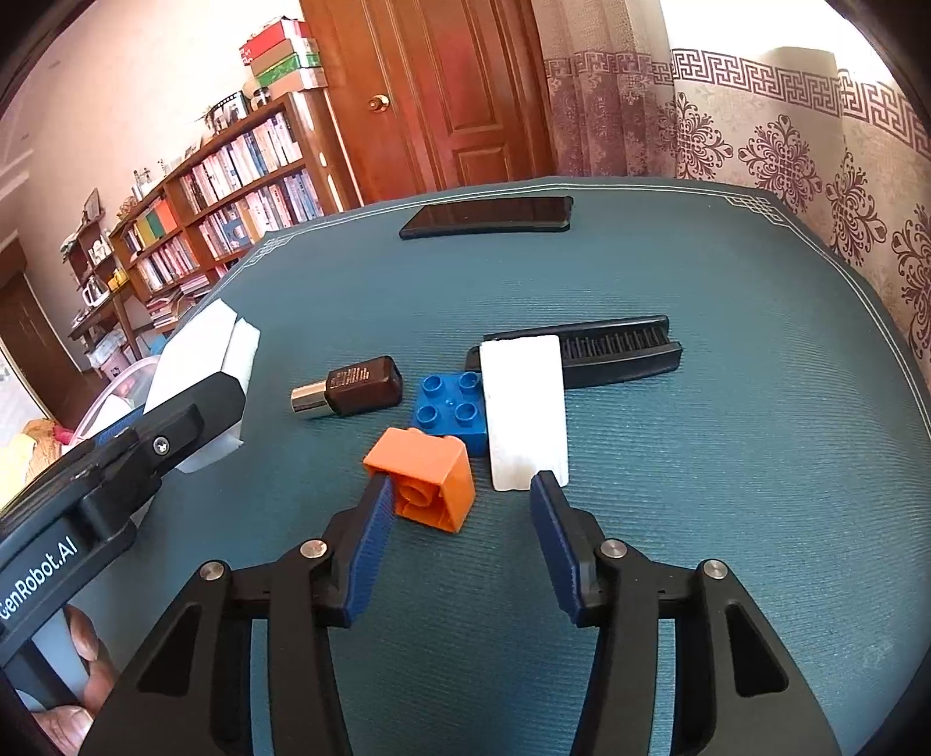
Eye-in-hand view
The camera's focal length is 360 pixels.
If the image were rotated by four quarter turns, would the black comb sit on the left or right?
right
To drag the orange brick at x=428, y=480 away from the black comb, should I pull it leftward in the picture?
yes
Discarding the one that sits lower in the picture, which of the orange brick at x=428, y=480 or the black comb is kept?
the black comb
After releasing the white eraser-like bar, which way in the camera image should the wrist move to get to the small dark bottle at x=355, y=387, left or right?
left
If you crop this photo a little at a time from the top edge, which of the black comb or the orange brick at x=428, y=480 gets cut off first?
the black comb
